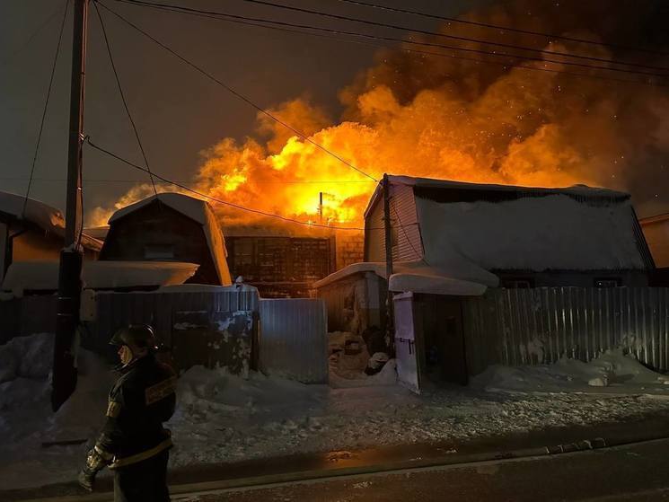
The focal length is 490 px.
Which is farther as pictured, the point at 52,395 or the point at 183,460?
the point at 52,395

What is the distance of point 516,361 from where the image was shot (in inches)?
451

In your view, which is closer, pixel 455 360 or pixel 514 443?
pixel 514 443

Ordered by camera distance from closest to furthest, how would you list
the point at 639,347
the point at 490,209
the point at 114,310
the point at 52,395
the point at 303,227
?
the point at 52,395
the point at 114,310
the point at 639,347
the point at 490,209
the point at 303,227

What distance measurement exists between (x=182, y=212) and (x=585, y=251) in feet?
48.6

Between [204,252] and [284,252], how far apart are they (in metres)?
10.2

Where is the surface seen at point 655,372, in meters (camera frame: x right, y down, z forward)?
(7.66, 2.90, 11.80)

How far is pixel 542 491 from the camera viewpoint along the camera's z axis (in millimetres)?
4931

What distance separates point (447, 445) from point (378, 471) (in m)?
1.35

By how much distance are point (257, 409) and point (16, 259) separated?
45.8ft

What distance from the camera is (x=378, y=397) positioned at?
32.5ft

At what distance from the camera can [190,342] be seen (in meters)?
10.00

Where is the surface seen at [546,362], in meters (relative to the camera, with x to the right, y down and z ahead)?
(5.00, 2.63, 11.63)

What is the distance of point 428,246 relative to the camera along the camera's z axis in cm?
1636

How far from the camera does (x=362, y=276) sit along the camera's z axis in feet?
57.1

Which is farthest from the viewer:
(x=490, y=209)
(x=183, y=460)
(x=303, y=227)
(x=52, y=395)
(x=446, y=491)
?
(x=303, y=227)

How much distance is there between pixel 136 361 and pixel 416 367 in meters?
7.92

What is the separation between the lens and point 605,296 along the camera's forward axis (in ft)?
40.1

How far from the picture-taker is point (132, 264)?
1366 centimetres

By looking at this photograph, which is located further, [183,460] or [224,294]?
[224,294]

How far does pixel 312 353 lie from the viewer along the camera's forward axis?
35.2 feet

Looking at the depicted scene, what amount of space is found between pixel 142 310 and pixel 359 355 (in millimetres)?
6930

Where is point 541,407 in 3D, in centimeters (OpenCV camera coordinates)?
(373, 281, 887)
